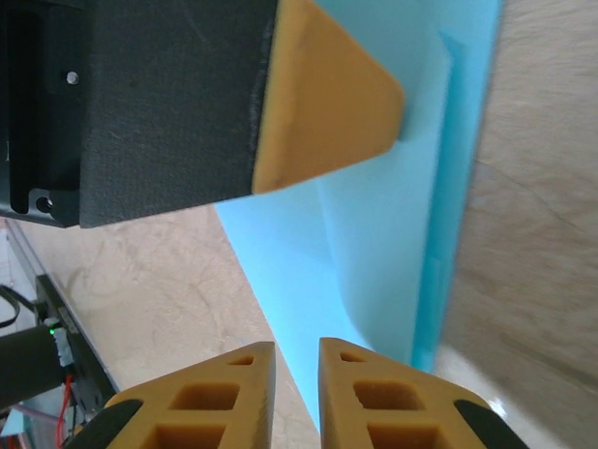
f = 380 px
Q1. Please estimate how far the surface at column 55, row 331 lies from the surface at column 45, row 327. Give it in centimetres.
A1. 1.2 centimetres

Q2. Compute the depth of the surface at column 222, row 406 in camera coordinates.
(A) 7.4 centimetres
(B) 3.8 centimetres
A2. (A)

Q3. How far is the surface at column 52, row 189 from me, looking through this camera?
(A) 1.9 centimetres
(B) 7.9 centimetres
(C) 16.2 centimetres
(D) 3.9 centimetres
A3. (B)

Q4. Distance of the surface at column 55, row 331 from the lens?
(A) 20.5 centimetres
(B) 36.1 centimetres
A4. (B)

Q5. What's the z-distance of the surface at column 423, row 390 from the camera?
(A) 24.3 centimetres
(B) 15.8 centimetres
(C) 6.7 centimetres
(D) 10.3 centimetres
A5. (C)

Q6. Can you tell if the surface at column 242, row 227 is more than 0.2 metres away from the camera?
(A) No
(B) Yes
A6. (A)

